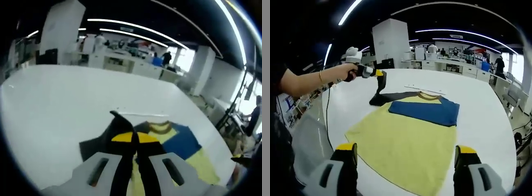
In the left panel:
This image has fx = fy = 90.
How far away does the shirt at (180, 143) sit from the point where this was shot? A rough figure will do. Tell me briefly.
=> That's 0.3 m.
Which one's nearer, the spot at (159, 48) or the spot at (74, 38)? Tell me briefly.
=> Pretty sure it's the spot at (74, 38).
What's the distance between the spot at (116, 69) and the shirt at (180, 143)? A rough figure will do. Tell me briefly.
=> Estimated: 3.5 m.
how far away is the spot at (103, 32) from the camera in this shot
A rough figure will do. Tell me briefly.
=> Estimated at 4.4 m.
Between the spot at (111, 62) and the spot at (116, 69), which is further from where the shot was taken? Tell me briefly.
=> That's the spot at (111, 62).
